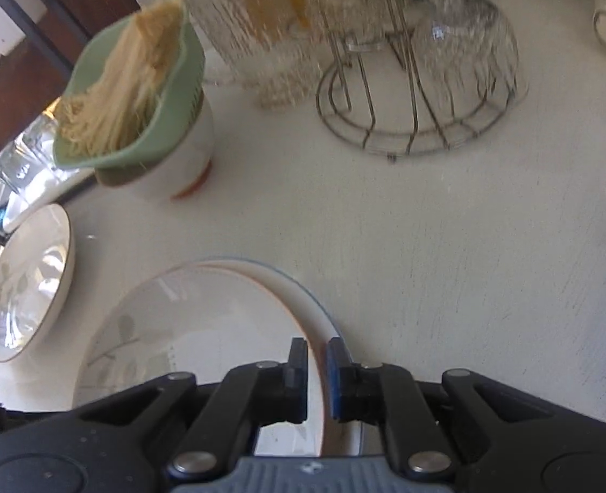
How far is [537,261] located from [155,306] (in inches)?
9.73

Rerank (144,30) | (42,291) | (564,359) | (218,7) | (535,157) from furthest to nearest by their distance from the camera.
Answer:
(42,291) > (218,7) > (535,157) > (144,30) > (564,359)

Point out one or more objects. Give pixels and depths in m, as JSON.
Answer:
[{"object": "counter", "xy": [442, 242], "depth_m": 0.236}, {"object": "plate", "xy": [211, 328], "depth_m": 0.255}]

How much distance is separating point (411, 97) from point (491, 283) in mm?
168

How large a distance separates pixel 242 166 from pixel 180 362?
0.17 meters

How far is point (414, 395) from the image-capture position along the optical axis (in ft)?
0.26

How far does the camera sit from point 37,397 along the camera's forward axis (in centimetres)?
30.7

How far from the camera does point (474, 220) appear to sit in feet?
0.77

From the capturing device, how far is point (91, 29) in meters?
0.34

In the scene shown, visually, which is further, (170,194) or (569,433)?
(170,194)

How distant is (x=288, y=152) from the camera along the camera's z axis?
0.32 m

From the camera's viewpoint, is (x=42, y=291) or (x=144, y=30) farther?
(x=42, y=291)

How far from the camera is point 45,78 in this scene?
368 mm

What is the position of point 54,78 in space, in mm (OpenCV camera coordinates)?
(-294, -197, 372)

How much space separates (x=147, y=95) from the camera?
0.24 meters

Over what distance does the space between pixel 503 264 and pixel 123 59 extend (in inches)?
10.79

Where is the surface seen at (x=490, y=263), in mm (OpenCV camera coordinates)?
(111, 10, 218)

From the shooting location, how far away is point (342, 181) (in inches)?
11.29
